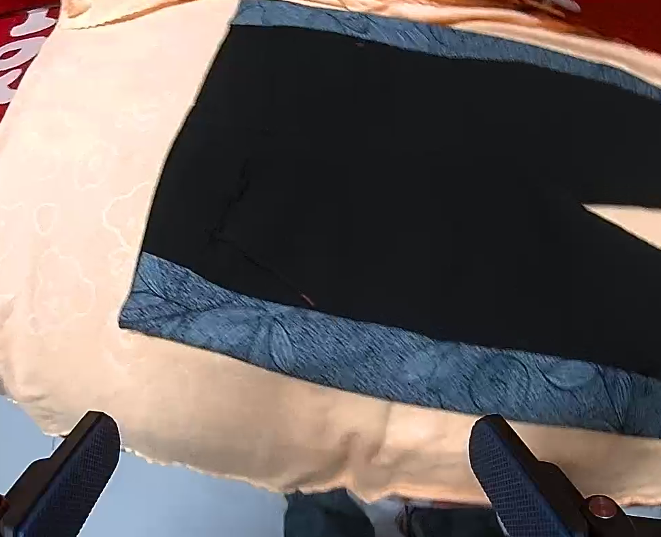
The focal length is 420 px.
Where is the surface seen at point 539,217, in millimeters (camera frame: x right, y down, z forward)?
(180, -45, 329)

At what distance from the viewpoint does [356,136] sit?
35.4 centimetres

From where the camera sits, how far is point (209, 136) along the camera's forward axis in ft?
1.17

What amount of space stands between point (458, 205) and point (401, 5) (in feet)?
0.87

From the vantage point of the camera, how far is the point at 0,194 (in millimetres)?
361

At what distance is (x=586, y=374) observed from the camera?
288 millimetres

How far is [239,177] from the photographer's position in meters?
0.34

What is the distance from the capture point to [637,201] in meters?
0.33

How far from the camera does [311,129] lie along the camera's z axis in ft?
1.17

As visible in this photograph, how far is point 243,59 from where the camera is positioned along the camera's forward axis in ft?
1.27

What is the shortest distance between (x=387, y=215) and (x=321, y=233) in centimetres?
5.5

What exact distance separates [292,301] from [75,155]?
11.02 inches

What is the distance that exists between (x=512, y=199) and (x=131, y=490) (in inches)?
37.40

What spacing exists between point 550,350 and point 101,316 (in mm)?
373

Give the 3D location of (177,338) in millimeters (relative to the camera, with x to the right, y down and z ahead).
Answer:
(-117, 53, 304)

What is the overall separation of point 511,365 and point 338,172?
20.7 cm

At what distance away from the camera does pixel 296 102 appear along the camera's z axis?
36.8 centimetres

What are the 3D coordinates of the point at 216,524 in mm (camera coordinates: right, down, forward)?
(-241, 564, 781)
